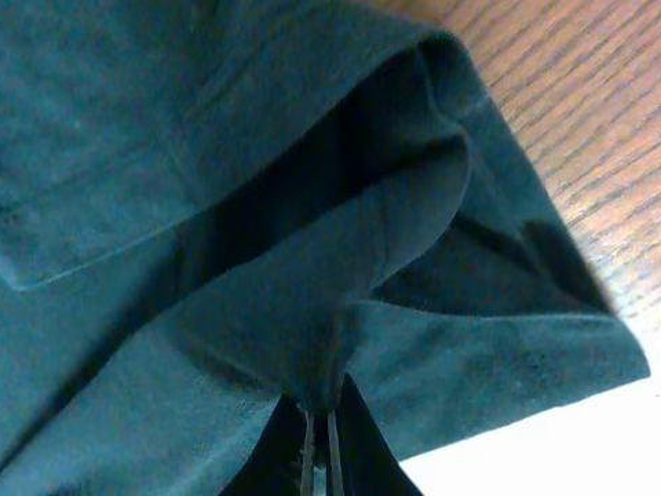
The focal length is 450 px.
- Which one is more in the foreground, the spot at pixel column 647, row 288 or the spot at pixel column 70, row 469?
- The spot at pixel column 647, row 288
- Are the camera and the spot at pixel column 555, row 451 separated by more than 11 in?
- No
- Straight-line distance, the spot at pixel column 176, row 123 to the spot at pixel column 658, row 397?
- Approximately 5.9 in
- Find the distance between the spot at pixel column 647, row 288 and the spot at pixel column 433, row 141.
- Approximately 2.7 in
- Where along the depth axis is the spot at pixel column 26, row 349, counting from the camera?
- Approximately 6.0 in
